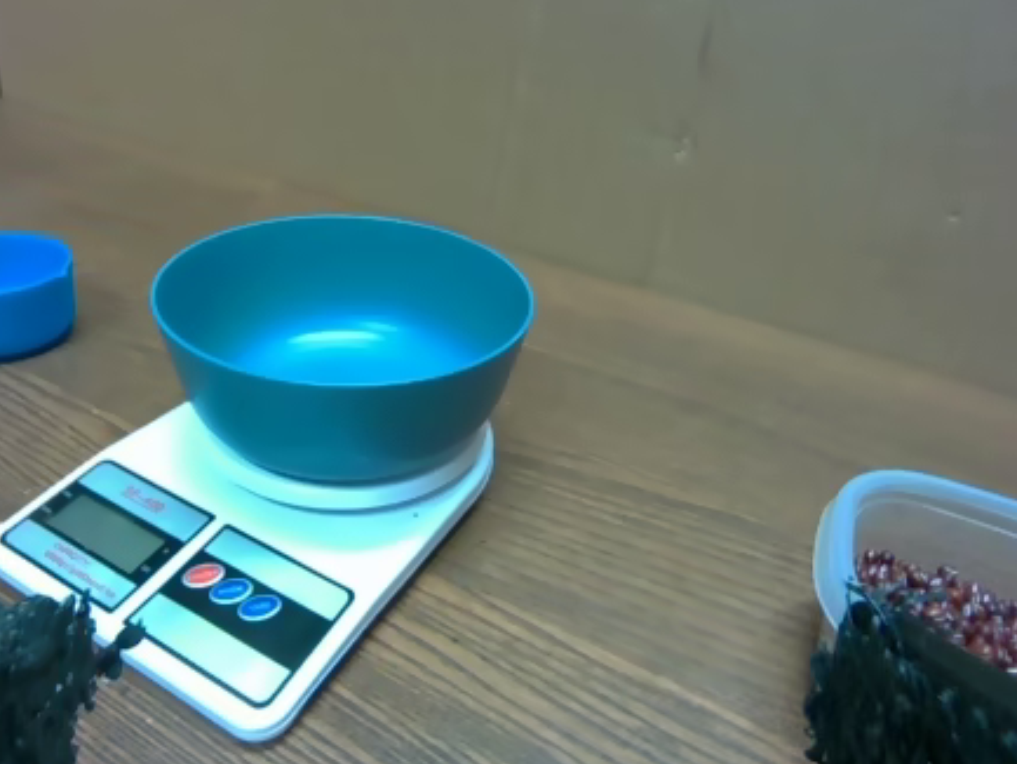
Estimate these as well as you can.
Input: If the centre marker had to be moved to sit on the white scale at (250, 560), should the marker go left or right?
Output: left
Input: Which way should the gripper drift, right or left, to bump into the white scale at (250, 560)?
Output: left
